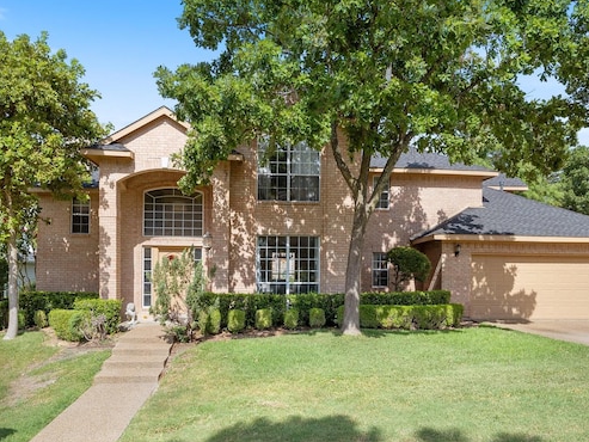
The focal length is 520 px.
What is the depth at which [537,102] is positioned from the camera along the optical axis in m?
13.6

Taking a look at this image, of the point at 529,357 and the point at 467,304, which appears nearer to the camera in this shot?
the point at 529,357

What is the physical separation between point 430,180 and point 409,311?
622 cm

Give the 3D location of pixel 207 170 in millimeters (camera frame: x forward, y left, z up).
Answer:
(12758, 2132, 1239)

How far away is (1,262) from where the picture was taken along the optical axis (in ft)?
58.2

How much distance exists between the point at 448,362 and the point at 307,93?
20.5 ft

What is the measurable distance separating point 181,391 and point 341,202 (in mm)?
9344

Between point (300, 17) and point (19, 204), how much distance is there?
32.6 feet

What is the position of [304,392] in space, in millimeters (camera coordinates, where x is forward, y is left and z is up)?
(8667, -156, -2833)

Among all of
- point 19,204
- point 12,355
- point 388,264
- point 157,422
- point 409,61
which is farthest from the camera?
point 388,264

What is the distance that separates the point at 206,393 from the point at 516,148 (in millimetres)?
10157

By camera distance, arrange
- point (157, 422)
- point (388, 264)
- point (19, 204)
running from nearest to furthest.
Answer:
point (157, 422) → point (19, 204) → point (388, 264)

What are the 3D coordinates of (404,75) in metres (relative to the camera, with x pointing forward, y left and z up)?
(11.87, -2.47, 3.27)

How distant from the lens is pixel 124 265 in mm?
16669

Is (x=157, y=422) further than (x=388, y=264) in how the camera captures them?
No

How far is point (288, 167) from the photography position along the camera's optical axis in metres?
17.1

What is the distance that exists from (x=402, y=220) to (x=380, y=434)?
42.8 ft

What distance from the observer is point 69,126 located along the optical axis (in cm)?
1514

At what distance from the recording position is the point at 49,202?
1760 centimetres

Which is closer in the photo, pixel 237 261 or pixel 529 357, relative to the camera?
pixel 529 357

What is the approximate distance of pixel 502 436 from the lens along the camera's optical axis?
247 inches

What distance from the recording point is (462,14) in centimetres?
1124

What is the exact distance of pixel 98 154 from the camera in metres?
15.4
